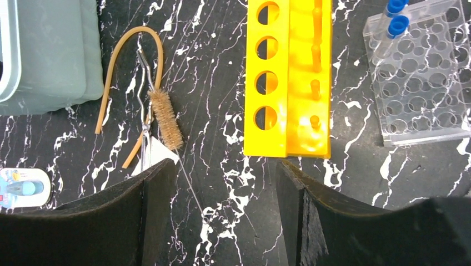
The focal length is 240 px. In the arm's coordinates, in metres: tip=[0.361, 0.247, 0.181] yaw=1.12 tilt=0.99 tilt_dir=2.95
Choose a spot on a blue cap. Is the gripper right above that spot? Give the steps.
Blue cap: pixel (399, 22)
Spot straight below the gripper: (255, 159)
Offset right in the picture ~ 0.119 m
Offset up in the picture ~ 0.108 m
Picture right, in the arm's axes = (cos(yaw), sin(yaw)) = (cos(1.12), sin(1.12)) = (0.436, 0.900)
Picture up, in the arm's axes = (-sin(yaw), cos(yaw)) = (-0.900, 0.436)
Move = offset right * picture right + offset up * picture up = 0.119 * (0.436, 0.900) + 0.108 * (-0.900, 0.436) = (-0.045, 0.154) m
Goal = tip + move = (0.361, 0.247) + (-0.045, 0.154) = (0.316, 0.401) m
Length of the move = sqrt((-0.045)**2 + 0.154**2) = 0.160 m
Lined up (within 0.02 m)? 0.160 >= 0.02, so no
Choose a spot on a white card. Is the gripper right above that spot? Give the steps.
White card: pixel (158, 152)
Spot straight below the gripper: (255, 159)
Offset right in the picture ~ -0.176 m
Offset up in the picture ~ 0.008 m
Picture right, in the arm's axes = (cos(yaw), sin(yaw)) = (cos(1.12), sin(1.12)) = (0.436, 0.900)
Picture up, in the arm's axes = (-sin(yaw), cos(yaw)) = (-0.900, 0.436)
Move = offset right * picture right + offset up * picture up = -0.176 * (0.436, 0.900) + 0.008 * (-0.900, 0.436) = (-0.084, -0.155) m
Goal = tip + move = (0.361, 0.247) + (-0.084, -0.155) = (0.277, 0.092) m
Length of the move = sqrt((-0.084)**2 + (-0.155)**2) = 0.176 m
Lined up (within 0.02 m)? 0.176 >= 0.02, so no
